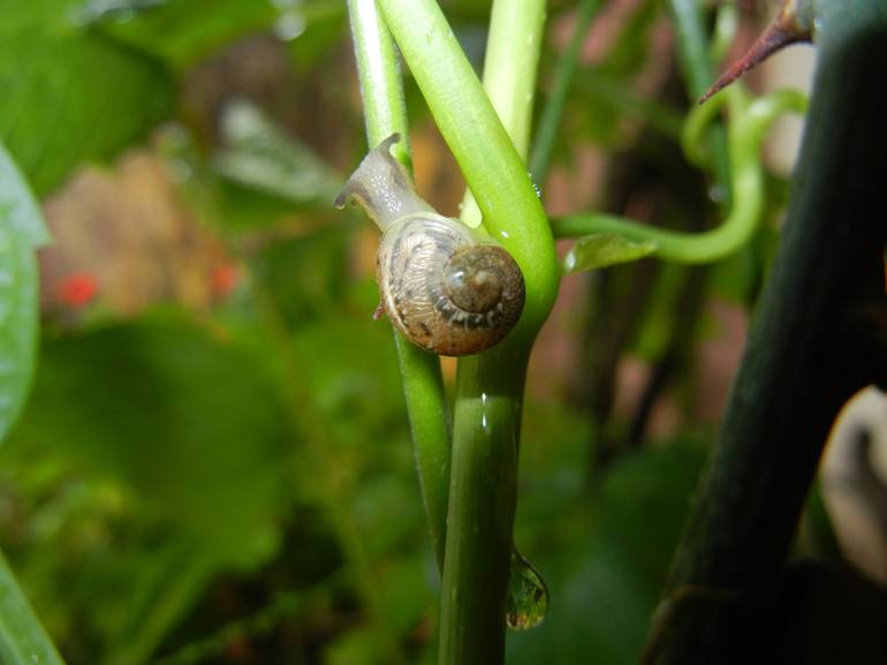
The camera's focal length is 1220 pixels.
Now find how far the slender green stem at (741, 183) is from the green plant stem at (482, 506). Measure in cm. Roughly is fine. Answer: About 6cm.
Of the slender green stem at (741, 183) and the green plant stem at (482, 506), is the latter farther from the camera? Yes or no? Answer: No.
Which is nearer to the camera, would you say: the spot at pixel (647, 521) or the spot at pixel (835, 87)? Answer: The spot at pixel (835, 87).
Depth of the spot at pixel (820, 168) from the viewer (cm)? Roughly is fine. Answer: About 9cm.
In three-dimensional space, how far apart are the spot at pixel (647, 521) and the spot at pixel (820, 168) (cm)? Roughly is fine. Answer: About 10cm.
